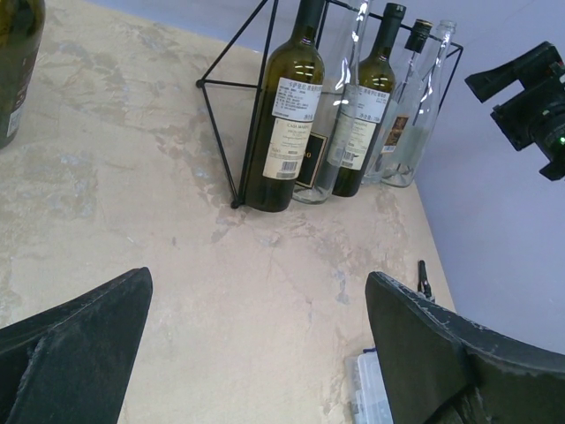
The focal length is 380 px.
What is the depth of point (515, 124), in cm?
52.1
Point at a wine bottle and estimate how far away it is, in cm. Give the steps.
Pixel: (294, 72)
Edge pixels: (259, 97), (315, 110)
Apparent size = √((315 − 259)² + (110 − 97)²) = 57 px
Actual size ≈ 7.1 cm
Depth = focal length × actual size ÷ apparent size = 380 × 7.1 ÷ 57 = 47.3 cm
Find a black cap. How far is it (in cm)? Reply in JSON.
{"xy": [421, 28], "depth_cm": 59.6}
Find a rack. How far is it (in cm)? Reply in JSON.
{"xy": [239, 196], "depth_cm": 52.7}
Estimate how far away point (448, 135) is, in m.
0.890
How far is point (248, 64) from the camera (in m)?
0.654
